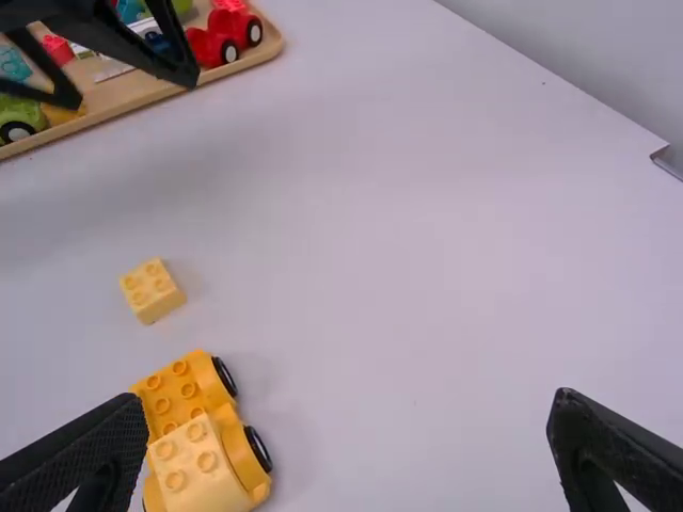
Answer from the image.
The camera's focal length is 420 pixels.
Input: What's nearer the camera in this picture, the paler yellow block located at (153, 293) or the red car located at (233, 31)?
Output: paler yellow block
